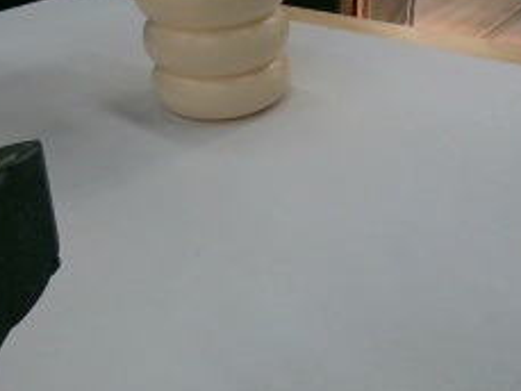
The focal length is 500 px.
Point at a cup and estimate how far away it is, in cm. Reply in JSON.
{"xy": [214, 32], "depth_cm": 31.1}
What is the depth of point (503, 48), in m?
0.474
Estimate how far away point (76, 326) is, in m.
0.204
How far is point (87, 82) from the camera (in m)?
0.418
